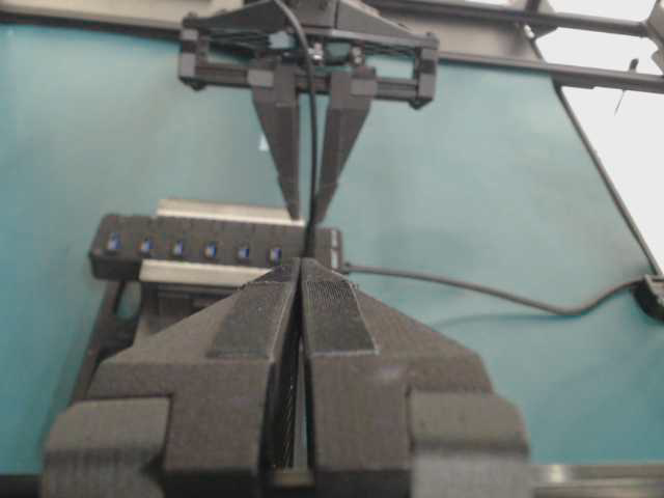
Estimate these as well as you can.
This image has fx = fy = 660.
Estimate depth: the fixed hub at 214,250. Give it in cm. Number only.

43.3

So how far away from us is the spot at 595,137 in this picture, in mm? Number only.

716

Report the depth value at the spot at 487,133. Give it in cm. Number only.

69.2

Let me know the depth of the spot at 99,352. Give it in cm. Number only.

42.0

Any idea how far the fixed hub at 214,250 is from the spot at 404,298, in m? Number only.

0.151

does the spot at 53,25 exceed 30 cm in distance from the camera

yes

